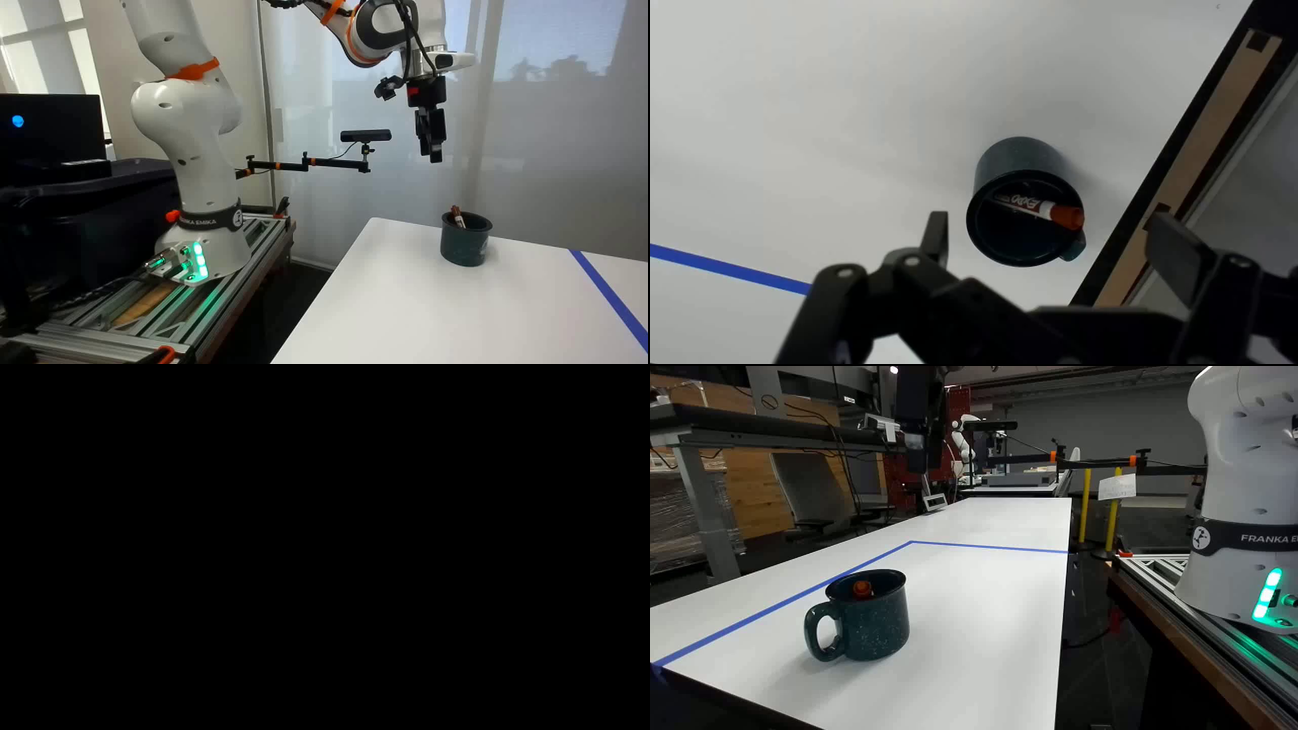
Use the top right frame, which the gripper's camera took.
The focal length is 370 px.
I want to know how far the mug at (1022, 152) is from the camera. ~0.346 meters
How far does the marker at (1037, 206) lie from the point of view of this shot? ~0.330 meters
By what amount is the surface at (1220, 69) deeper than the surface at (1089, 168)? ~0.676 meters
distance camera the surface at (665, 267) ~0.503 meters
